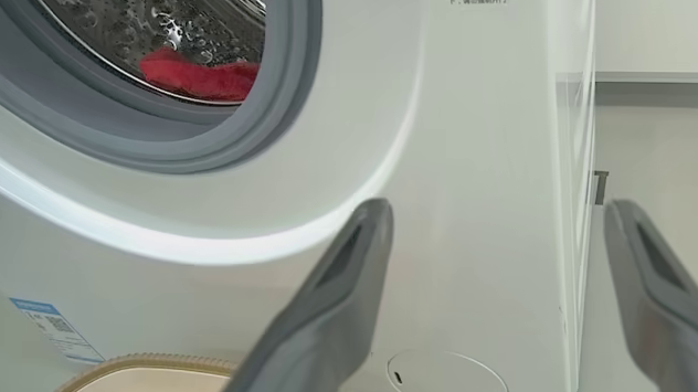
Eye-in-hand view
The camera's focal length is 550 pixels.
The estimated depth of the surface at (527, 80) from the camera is 25.3 centimetres.
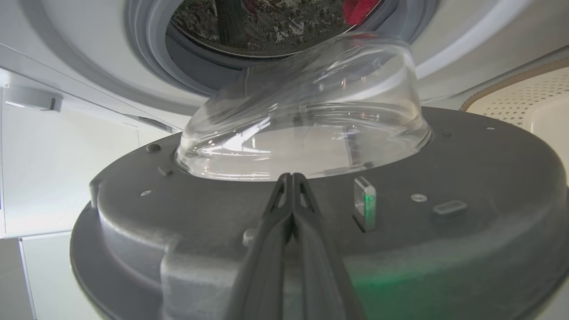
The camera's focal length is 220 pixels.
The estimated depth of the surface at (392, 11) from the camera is 31.8 centimetres.
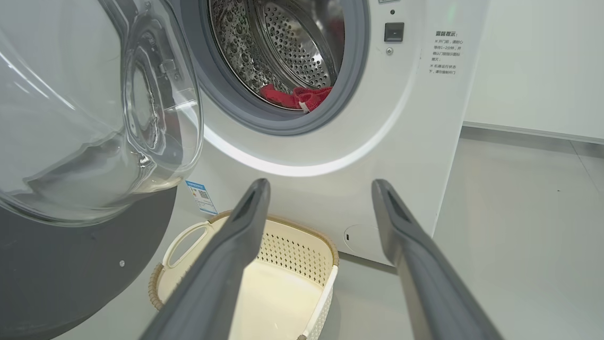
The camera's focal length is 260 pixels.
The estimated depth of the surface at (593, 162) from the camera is 72.9 centimetres.
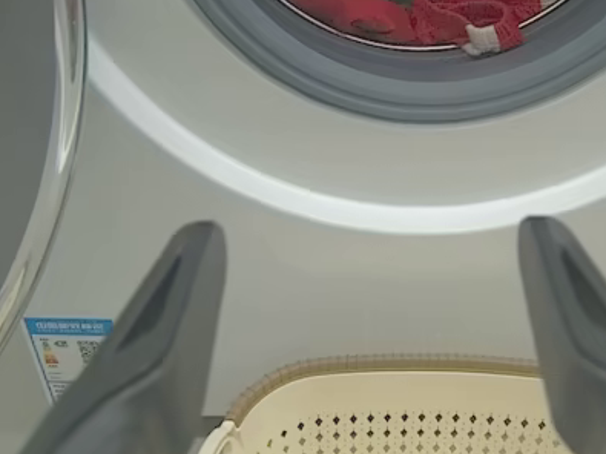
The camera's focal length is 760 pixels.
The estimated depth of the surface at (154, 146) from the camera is 43.9 centimetres.
